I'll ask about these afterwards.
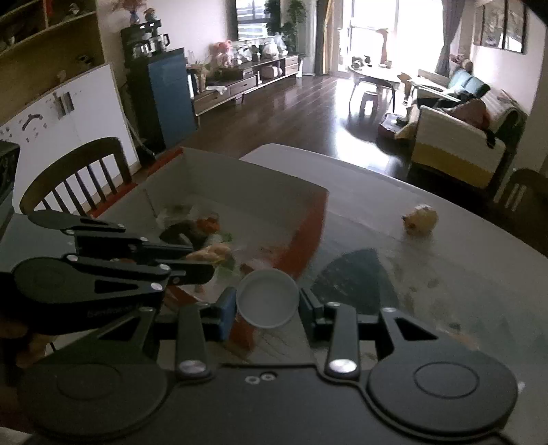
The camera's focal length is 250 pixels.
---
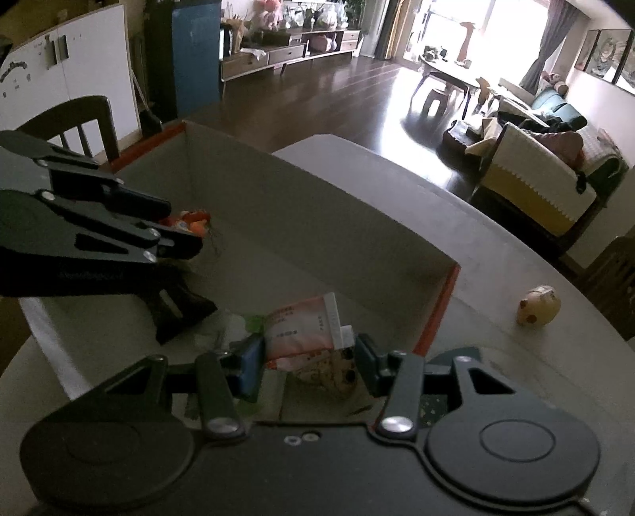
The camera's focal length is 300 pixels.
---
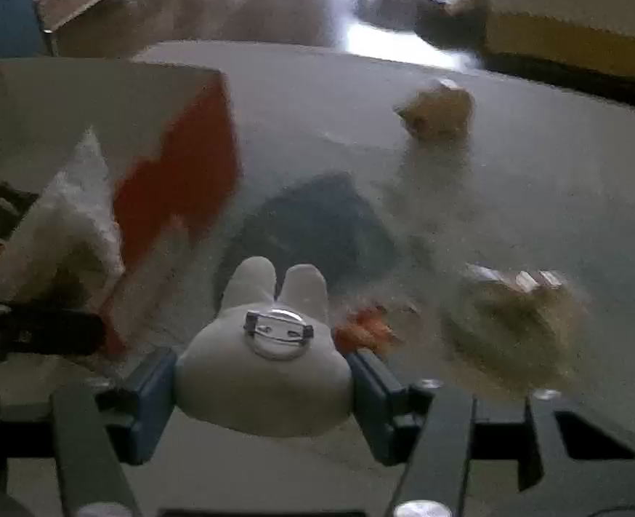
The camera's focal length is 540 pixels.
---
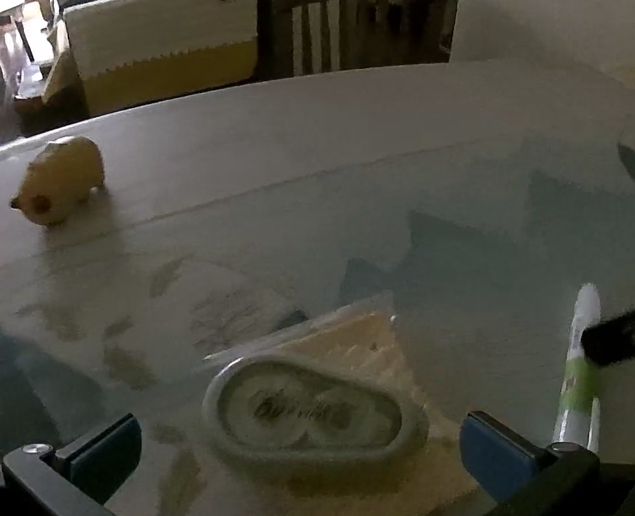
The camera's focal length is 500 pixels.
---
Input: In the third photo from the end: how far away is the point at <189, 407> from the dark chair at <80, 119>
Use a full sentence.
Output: The dark chair at <80, 119> and the point at <189, 407> are 0.756 m apart.
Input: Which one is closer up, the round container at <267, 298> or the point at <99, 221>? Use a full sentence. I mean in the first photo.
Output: Comparing how far the round container at <267, 298> and the point at <99, 221> are from the camera, the nearer is the round container at <267, 298>.
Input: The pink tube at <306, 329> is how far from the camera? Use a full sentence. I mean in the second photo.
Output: The distance between the lens and the pink tube at <306, 329> is 0.127 m.
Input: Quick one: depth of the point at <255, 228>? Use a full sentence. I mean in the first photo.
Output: Along the camera's viewing axis, the point at <255, 228> is 0.436 m out.
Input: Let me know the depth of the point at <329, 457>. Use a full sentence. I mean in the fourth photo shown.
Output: The point at <329, 457> appears at a camera distance of 0.169 m.
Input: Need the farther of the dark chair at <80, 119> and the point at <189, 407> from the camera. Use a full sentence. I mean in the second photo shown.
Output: Comparing how far the dark chair at <80, 119> and the point at <189, 407> are from the camera, the farther is the dark chair at <80, 119>.
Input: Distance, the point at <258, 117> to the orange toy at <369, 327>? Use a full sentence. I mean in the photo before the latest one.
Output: The 3D distance between the point at <258, 117> and the orange toy at <369, 327> comes to 0.287 m.
